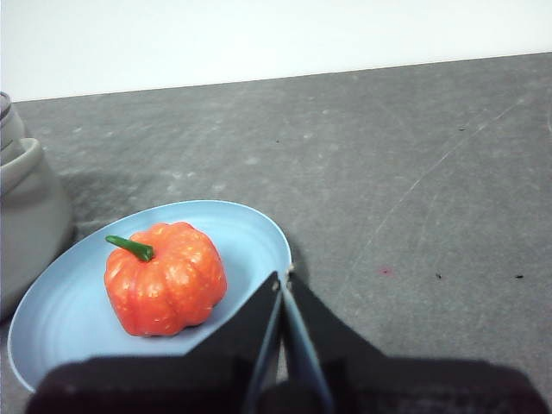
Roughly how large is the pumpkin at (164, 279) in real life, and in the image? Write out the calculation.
True span ≈ 7.7 cm
Edge pixels: (144, 230), (185, 327)
Apparent span = √((185 - 144)² + (327 - 230)²) = 105 px
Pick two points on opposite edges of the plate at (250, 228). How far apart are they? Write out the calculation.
True span ≈ 20.0 cm
Edge pixels: (13, 318), (289, 251)
Apparent span = √((289 - 13)² + (318 - 251)²) = 284 px
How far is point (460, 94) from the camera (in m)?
0.552
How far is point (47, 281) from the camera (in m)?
0.308
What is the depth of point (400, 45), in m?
0.690
